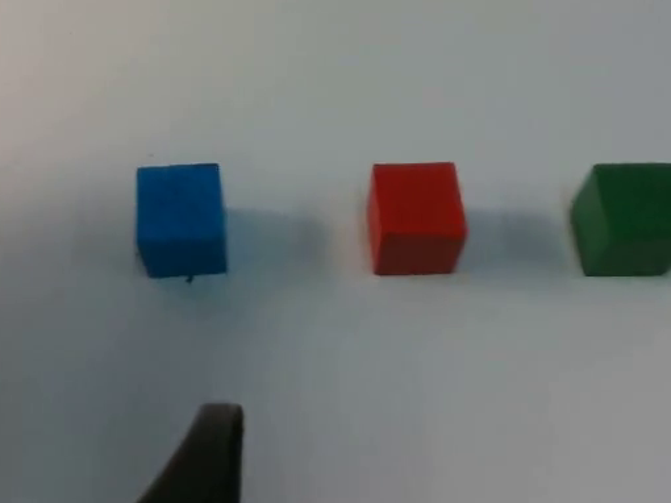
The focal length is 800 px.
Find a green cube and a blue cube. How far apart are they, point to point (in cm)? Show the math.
Green cube: pixel (630, 217), depth ≈ 44.6 cm
Blue cube: pixel (180, 220), depth ≈ 45.2 cm
Offset across the image ≈ 24.9 cm
Depth offset = 45.2 - 44.6 = 0.6 cm
Straight-line distance = √(offset across the image² + depth offset²) = √(24.9² + 0.6²) = 24.9 cm
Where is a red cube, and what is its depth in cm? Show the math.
Pixel: (419, 217)
Opposite edges: (415, 164), (418, 274)
Size in pixels = √((418 - 415)² + (274 - 164)²) = 110 px
Physical size ≈ 6.7 cm
Distance from the camera = focal length · physical size / size in pixels = 800 · 6.7 / 110 = 48.7 cm
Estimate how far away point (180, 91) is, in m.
0.570
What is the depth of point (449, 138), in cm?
54.2
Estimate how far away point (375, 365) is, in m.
0.457
